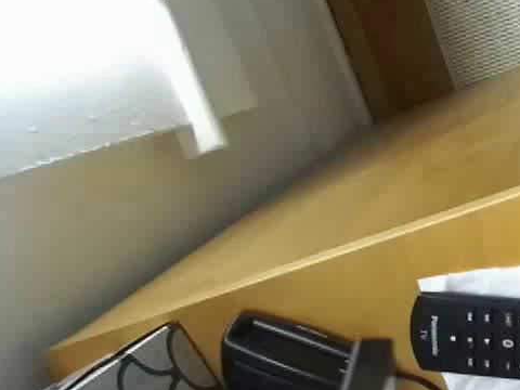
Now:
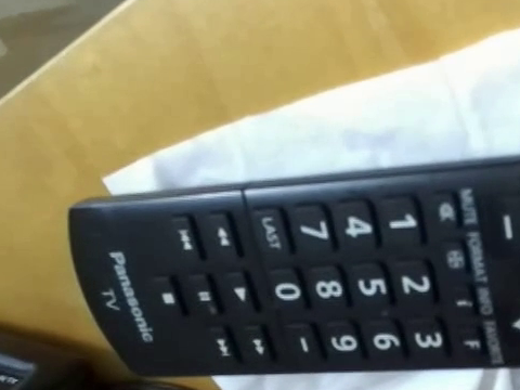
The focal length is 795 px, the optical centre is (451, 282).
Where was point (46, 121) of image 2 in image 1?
[397, 251]
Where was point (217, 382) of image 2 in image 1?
[444, 378]
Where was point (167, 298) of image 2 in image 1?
[452, 338]
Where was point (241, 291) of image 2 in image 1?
[487, 340]
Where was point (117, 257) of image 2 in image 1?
[434, 318]
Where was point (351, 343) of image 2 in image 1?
out of view
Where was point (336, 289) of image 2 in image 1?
out of view
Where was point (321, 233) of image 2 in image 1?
out of view
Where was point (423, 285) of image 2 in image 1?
out of view
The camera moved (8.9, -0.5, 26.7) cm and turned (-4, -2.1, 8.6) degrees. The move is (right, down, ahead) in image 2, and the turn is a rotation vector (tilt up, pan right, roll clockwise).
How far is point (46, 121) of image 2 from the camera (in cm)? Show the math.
Same point in image 1: (397, 251)
Lens distortion: small
With the camera's turn undone = (397, 251) rotated by (4, 2.1, -8.6) degrees = (418, 202)
Parallax in x = 418 - 46 = 372 px
Pixels from centre = 418 - 451 = -33 px
Depth = (focal length · move right - pixels from centre · move ahead) / parallax = (795 · 8.9 - (-33) · 26.7) / 372 = (7075.5 - (-881.1)) / 372 = 7956.6 / 372 = 21.4 cm
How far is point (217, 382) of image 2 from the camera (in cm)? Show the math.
Same point in image 1: (444, 378)
Lens distortion: small
With the camera's turn undone = (444, 378) rotated by (4, 2.1, -8.6) degrees = (483, 320)
Parallax in x = 483 - 217 = 266 px
Pixels from centre = 483 - 451 = 32 px
Depth = (focal length · move right - pixels from centre · move ahead) / parallax = (795 · 8.9 - 32 · 26.7) / 266 = (7075.5 - 854.4) / 266 = 6221.1 / 266 = 23.4 cm
